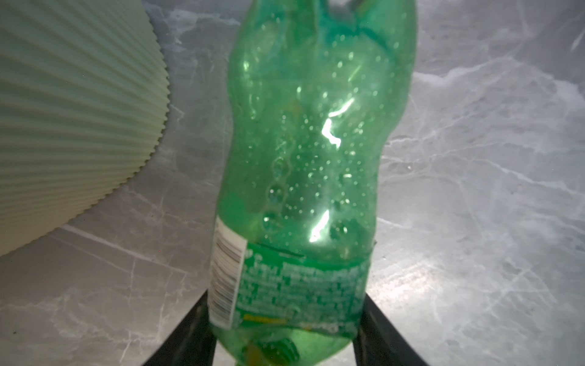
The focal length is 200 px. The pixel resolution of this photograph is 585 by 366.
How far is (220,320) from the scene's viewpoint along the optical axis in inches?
2.60

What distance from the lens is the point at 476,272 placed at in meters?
0.115

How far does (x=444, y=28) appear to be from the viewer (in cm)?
11.0

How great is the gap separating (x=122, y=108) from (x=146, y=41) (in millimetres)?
43

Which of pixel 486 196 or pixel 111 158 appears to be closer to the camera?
pixel 111 158

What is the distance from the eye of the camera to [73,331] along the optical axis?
0.125 metres

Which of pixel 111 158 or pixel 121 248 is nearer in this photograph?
pixel 111 158

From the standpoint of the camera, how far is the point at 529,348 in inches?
4.55

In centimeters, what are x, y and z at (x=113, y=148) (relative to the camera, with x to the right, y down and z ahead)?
(-7.4, -1.2, 8.8)

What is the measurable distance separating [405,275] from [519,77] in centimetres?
11.7

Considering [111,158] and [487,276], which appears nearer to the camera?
[111,158]

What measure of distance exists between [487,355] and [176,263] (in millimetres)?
184

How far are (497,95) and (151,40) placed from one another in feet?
0.614

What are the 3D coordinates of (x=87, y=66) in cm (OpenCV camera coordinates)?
(-6.6, -3.5, 6.9)

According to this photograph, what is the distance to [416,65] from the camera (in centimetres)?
11.1

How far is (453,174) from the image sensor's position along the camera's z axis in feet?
0.371

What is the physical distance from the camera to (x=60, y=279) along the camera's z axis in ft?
0.405

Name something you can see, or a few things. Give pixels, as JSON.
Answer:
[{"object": "blurred green bottle", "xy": [310, 159]}]
